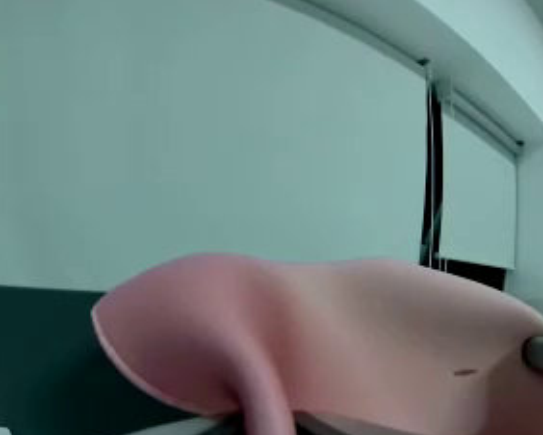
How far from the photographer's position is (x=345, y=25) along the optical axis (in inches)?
29.75

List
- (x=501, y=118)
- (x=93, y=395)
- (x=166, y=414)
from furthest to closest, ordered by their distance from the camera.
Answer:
(x=501, y=118)
(x=166, y=414)
(x=93, y=395)

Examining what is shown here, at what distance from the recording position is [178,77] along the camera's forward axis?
562mm

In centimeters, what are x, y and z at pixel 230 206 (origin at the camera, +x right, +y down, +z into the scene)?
(-8.3, -2.2, 58.5)

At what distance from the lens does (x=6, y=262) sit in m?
0.41

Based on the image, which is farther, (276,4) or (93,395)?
(276,4)

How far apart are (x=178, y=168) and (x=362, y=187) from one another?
44.8 centimetres

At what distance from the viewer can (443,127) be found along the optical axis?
0.98 metres

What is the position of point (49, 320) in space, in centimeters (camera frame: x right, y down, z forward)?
(-27.4, 11.6, 28.8)

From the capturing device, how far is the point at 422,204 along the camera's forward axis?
2.707 feet

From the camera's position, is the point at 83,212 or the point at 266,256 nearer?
the point at 83,212

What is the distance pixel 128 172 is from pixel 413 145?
0.76 meters

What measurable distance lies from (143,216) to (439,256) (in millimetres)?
924

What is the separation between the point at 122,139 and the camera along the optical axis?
511 mm

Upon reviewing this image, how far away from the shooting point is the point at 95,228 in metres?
0.48

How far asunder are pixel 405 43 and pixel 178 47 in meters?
0.69

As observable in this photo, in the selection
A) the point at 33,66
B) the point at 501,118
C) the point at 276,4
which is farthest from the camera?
the point at 501,118

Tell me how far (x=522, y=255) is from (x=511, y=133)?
0.59m

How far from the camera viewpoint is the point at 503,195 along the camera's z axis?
1171 millimetres

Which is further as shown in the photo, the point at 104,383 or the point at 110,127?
the point at 110,127

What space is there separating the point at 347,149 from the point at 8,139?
72.3 centimetres

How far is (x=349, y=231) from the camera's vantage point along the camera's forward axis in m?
0.70

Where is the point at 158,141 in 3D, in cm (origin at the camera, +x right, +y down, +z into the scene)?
(-21.3, -15.0, 53.9)
